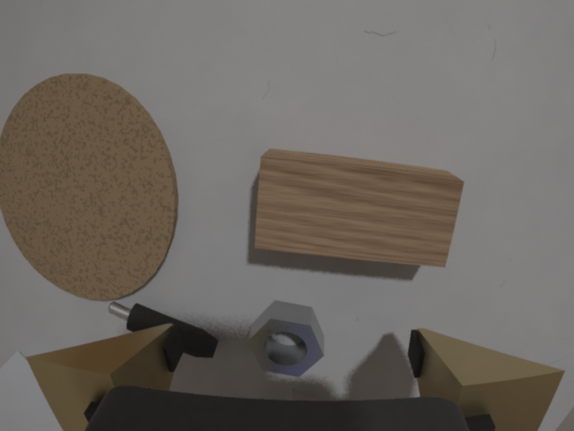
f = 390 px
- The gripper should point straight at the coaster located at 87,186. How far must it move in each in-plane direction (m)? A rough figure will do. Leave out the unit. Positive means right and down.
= -0.08, -0.05
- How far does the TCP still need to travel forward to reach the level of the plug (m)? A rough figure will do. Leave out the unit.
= 0.01
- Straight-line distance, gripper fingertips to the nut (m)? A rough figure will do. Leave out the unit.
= 0.02
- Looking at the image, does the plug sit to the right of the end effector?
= No
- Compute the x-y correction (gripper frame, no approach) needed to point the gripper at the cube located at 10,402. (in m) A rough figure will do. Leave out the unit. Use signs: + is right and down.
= -0.15, 0.05
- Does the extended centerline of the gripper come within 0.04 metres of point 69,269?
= No
